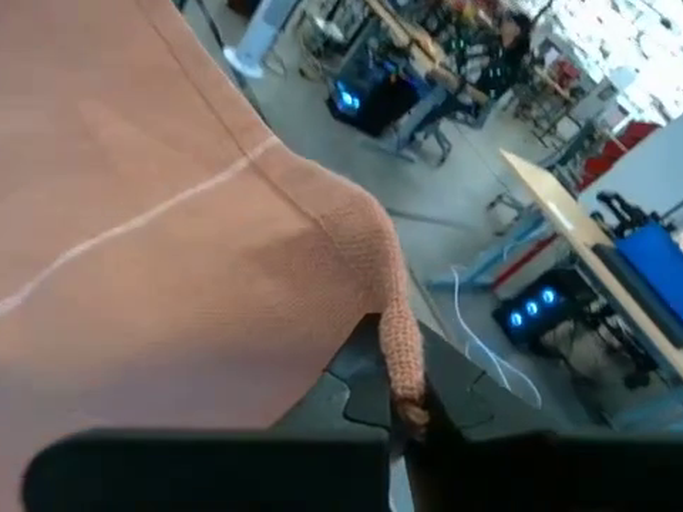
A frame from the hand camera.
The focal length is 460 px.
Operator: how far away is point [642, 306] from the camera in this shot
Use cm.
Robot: 212.7
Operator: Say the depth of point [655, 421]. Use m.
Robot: 2.776
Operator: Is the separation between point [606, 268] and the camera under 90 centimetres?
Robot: no
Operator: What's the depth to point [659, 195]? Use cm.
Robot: 376.2
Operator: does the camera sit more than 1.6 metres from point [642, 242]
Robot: yes
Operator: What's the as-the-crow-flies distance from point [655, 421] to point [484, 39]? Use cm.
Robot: 279.4
